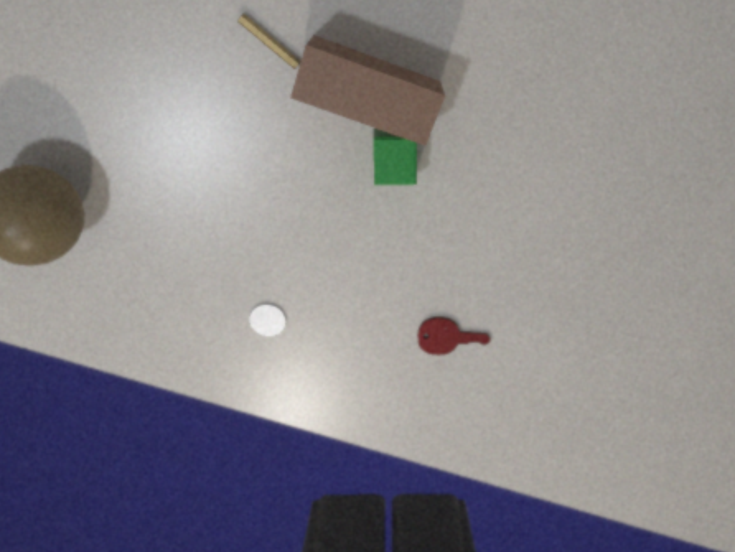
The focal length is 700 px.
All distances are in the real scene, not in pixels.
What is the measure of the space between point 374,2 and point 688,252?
0.243m

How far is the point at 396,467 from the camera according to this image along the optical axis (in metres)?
1.359

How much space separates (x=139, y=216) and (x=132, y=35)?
10.6cm

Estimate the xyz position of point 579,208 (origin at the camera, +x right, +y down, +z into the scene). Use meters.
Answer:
(0.128, -0.041, 0.416)

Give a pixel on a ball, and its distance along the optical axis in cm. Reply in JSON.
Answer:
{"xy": [27, 215], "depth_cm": 37.2}

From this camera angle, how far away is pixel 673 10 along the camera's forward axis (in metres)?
0.365

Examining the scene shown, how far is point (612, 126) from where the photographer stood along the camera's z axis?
393 millimetres

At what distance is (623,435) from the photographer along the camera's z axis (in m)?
0.491

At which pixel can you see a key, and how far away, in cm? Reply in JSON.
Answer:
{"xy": [445, 336], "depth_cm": 45.5}

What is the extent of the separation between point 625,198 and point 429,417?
0.653 ft

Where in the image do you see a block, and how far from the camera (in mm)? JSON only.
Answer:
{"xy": [368, 89], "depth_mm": 351}

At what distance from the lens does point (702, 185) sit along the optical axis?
40.7 cm

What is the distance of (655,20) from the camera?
0.367 meters

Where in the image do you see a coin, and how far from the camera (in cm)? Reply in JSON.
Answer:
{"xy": [267, 320], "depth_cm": 45.5}

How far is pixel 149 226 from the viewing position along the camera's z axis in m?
0.430

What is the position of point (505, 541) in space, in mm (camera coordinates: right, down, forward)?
(285, 549, 1439)

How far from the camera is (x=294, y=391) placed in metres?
0.482
